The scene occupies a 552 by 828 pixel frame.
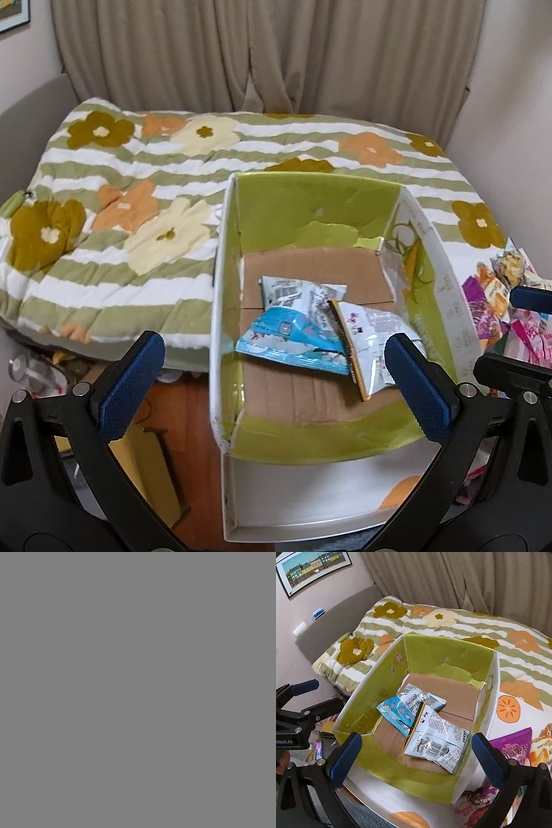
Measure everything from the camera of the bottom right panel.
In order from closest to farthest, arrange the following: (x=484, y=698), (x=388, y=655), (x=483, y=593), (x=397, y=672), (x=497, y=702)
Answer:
(x=497, y=702), (x=484, y=698), (x=388, y=655), (x=397, y=672), (x=483, y=593)

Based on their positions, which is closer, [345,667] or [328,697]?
[345,667]

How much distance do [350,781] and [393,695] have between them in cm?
26.9

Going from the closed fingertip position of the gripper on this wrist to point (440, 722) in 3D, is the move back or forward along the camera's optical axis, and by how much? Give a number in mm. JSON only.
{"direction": "forward", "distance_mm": 102}

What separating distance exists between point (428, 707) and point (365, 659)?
0.71 m

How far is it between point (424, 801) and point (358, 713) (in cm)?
23.9

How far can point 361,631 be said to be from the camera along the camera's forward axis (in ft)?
3.01

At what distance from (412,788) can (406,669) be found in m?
0.31

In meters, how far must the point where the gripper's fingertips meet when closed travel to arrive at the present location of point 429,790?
0.10

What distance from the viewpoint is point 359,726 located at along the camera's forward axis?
0.27m

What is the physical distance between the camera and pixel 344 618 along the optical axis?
0.91 m

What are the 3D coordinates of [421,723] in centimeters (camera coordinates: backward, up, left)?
(-23.8, -6.3, -1.4)

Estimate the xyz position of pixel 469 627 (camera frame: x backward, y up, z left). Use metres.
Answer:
(-0.803, 0.456, -0.400)

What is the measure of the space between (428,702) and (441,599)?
1.27 meters

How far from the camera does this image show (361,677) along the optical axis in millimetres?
715

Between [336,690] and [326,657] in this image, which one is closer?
[326,657]

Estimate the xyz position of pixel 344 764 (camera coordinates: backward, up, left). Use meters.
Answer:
(-0.070, -0.050, 0.049)

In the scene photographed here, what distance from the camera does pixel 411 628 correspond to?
90.9cm

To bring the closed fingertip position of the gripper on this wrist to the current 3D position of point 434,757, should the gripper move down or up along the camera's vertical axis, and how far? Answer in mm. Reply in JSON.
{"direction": "down", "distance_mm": 78}

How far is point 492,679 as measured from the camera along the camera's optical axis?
0.756ft

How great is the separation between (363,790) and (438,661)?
38.7 centimetres

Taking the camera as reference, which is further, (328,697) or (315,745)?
(328,697)

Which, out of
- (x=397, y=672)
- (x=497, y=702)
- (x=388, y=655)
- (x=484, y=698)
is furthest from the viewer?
(x=397, y=672)

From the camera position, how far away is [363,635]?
0.90 meters

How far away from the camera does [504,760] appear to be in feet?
0.20

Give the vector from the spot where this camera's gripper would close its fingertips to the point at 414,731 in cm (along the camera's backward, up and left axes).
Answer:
(-10.6, -3.4, 0.1)

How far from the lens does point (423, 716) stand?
24.7cm
